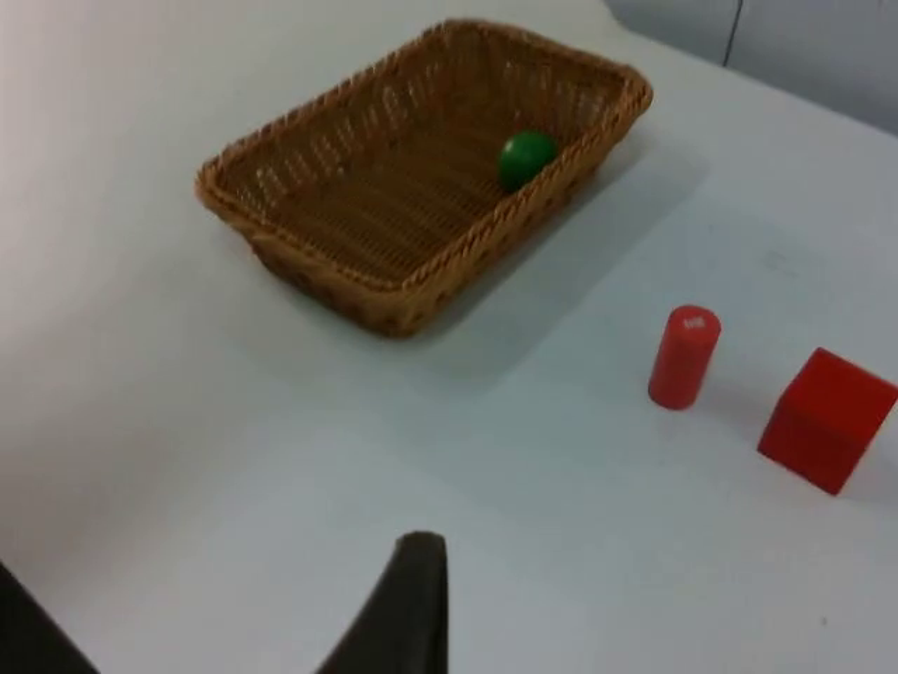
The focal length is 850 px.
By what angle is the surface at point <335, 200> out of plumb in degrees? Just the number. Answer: 90
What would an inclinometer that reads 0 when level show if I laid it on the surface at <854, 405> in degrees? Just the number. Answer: 1
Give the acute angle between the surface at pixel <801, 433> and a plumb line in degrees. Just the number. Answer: 2
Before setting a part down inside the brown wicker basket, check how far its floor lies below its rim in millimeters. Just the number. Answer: 56
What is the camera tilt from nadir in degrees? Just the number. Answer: 43
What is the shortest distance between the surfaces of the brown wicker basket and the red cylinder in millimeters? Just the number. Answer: 120
